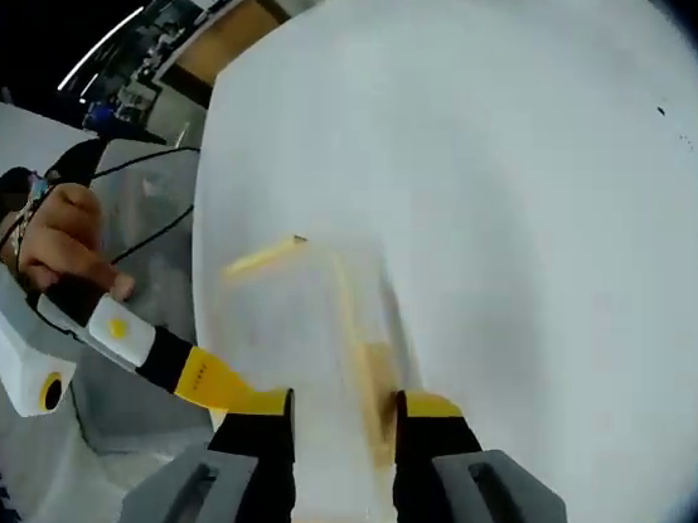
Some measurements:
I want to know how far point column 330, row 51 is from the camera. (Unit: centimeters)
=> 27.7
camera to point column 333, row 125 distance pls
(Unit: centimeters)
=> 23.9
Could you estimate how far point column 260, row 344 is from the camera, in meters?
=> 0.228
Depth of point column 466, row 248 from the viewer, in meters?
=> 0.166
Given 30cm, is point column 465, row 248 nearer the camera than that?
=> yes
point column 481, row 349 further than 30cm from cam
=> no
